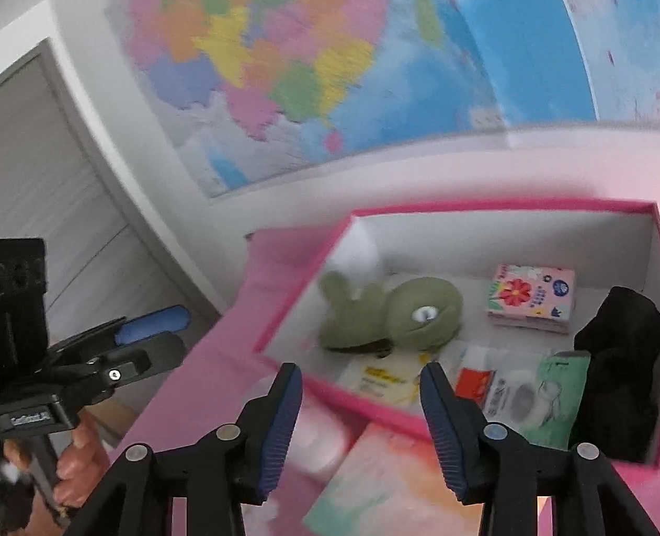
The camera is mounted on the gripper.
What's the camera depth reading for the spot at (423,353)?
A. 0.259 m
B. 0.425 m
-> A.
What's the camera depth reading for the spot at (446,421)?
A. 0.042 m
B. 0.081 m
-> B.
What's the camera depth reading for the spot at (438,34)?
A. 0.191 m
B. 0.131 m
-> A.
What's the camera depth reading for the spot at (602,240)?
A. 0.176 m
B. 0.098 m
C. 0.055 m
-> A.
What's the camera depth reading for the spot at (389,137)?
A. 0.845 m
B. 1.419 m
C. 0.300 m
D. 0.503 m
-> C.
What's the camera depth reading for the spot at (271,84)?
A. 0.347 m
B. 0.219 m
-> A.
